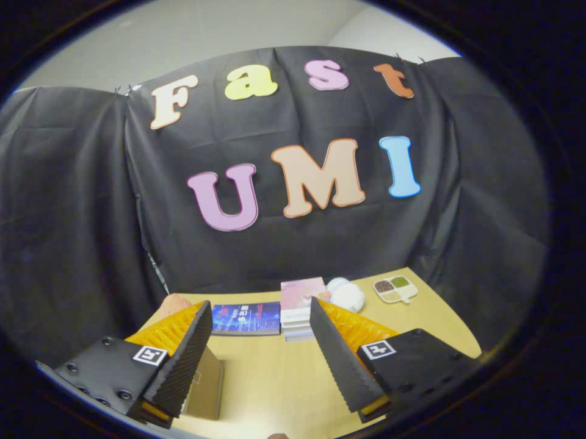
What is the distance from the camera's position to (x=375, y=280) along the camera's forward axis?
0.81m

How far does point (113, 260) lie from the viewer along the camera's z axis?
1.968ft

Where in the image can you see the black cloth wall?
[68, 244]

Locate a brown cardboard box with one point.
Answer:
(206, 387)

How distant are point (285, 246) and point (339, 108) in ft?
2.55

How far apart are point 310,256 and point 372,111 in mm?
860

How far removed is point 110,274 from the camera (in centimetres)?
55.9

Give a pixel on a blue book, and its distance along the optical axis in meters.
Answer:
(245, 318), 0.599 meters

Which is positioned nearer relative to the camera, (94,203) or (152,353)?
(152,353)

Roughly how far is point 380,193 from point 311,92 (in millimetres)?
618

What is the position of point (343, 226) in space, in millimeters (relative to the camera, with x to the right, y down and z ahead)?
(230, 34, 881)

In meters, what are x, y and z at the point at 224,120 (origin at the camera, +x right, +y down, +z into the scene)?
(-0.287, -0.517, 0.759)

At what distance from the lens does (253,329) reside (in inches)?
21.28

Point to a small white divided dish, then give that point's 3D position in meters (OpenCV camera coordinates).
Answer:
[395, 289], at (0.425, 0.309, 0.686)

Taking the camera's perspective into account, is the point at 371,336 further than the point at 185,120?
No

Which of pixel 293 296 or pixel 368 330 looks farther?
pixel 293 296

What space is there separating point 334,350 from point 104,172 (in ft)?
3.48

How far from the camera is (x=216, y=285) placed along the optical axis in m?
0.91

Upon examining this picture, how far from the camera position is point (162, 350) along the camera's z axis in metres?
0.06

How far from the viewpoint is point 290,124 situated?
779 millimetres

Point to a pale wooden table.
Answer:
(282,378)

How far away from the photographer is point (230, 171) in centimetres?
80.7
